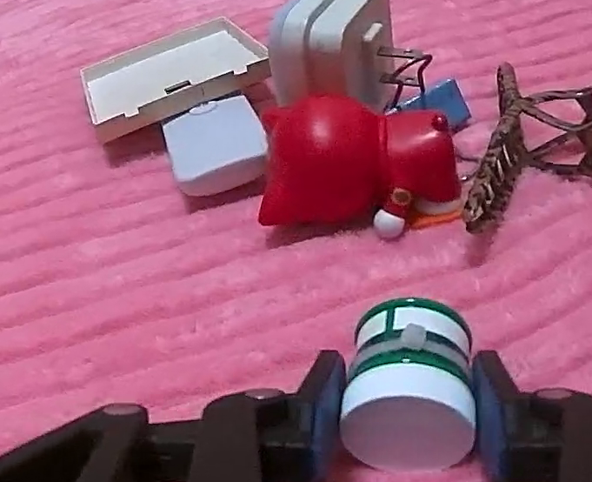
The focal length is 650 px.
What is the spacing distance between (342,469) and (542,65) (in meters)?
0.217

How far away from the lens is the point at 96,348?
0.199 meters

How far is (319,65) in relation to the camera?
229 millimetres

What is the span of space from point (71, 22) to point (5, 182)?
0.655ft

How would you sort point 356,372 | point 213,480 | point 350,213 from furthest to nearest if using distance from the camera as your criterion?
point 350,213 > point 356,372 > point 213,480

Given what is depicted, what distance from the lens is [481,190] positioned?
208 mm

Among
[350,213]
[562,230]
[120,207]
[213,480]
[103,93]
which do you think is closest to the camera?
[213,480]

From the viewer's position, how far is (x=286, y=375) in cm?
17.8

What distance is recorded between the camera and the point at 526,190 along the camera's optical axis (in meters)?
0.215

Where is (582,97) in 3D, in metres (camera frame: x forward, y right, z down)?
(0.222, 0.107, -0.054)

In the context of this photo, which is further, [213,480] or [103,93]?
[103,93]

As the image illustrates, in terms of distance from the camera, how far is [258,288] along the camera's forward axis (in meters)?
0.208

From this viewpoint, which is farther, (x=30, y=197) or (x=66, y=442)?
(x=30, y=197)

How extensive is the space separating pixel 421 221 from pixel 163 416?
105mm

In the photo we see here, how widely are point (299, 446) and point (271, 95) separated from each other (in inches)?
8.37

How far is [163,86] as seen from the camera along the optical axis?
0.989 feet

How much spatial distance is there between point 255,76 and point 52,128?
0.114 metres

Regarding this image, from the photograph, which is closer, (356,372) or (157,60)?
(356,372)

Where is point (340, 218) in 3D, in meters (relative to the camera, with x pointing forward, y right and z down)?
(0.219, 0.015, -0.008)

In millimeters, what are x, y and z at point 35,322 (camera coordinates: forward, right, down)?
(212, -91, 28)

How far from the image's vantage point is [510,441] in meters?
0.103

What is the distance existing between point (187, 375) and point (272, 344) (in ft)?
0.088

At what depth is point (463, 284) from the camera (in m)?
0.191
